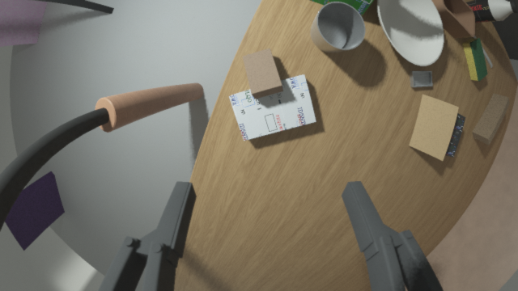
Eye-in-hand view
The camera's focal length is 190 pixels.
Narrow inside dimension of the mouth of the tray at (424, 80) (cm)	2.9
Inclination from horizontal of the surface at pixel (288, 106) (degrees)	0
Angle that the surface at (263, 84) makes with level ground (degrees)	28
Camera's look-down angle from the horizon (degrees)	69
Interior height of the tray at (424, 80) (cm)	0.8
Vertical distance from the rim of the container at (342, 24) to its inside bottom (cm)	6.8
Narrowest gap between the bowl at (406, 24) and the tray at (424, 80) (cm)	2.8
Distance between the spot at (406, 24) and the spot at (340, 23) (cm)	16.5
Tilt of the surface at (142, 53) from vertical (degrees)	90
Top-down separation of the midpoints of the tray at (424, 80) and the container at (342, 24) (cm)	23.4
